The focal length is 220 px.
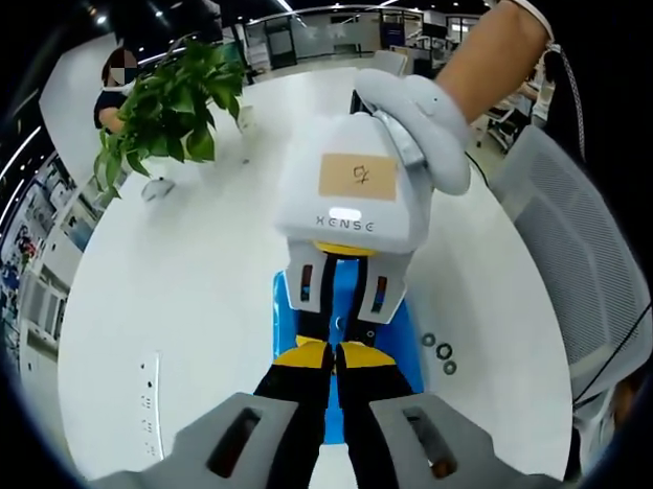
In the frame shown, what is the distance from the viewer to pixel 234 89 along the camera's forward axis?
331 mm

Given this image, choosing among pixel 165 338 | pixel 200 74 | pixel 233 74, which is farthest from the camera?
pixel 233 74

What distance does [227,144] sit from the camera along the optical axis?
56.0 centimetres

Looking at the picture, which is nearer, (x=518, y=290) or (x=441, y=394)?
(x=441, y=394)

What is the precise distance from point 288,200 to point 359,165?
2.8 centimetres

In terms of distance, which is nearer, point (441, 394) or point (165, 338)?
point (441, 394)

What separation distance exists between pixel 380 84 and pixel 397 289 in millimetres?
123

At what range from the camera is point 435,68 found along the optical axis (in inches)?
121.74

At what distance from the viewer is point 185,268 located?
12.18 inches

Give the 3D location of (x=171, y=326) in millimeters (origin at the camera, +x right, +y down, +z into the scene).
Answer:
(-229, 120, 249)

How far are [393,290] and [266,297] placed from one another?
0.576ft

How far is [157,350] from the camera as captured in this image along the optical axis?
0.739ft

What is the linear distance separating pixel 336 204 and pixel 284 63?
6.51m

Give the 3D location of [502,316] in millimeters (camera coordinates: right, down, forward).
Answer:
(219, 90, 199)

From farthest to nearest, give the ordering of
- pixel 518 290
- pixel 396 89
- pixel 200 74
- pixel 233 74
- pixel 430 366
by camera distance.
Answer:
pixel 233 74 → pixel 200 74 → pixel 518 290 → pixel 430 366 → pixel 396 89

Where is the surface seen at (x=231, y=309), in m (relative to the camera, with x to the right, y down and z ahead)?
(-0.123, 0.084, 0.259)

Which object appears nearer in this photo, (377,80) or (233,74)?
(377,80)

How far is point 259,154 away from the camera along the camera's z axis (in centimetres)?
48.3

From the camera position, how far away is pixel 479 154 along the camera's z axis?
1562 millimetres

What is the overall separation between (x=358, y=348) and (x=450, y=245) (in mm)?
234

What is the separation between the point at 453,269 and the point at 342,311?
0.15 m

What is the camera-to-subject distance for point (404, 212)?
70 mm

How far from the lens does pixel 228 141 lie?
0.57m
